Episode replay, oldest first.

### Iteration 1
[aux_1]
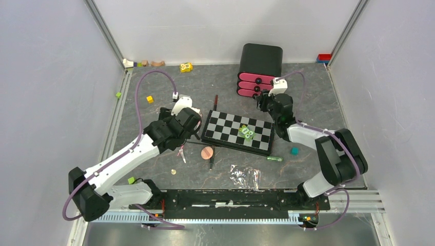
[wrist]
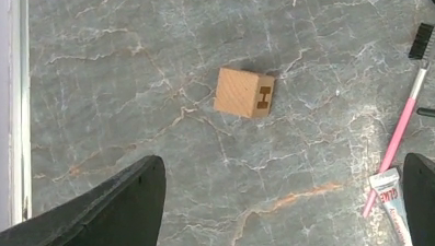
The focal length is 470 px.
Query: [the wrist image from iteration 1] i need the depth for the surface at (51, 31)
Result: 44.4 cm
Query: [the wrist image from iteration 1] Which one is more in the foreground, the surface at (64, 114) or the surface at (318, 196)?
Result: the surface at (318, 196)

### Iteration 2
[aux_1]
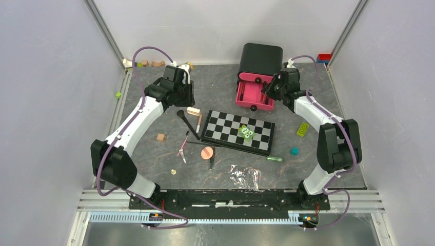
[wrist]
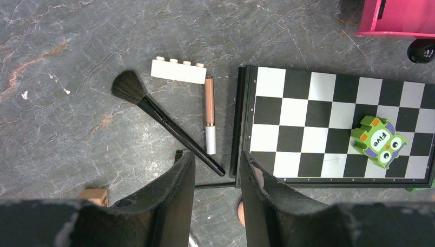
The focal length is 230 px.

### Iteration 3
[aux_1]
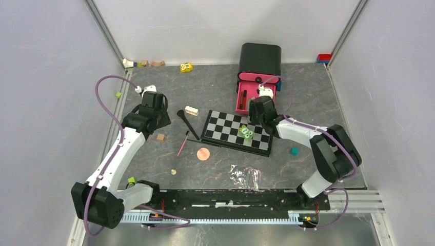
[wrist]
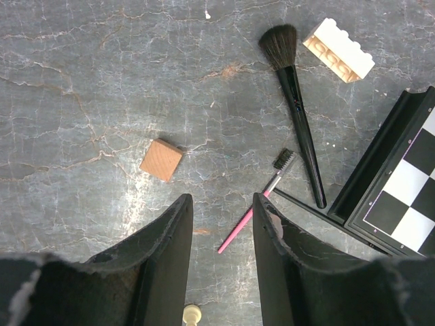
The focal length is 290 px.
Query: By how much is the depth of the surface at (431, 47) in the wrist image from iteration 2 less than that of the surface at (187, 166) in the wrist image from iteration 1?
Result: 11.5 cm
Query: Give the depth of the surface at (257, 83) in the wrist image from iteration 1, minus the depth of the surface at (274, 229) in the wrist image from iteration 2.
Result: 25.9 cm
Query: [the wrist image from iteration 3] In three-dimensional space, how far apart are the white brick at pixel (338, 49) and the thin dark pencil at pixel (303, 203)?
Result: 15.8 cm
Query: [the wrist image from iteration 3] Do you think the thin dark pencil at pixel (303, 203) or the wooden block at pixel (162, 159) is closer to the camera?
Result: the wooden block
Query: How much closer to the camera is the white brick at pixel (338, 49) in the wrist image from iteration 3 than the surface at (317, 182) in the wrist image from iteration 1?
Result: 6.0 cm
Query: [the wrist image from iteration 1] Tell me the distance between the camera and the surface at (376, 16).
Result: 30.2 cm
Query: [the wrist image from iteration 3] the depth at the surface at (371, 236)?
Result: 28.9 cm
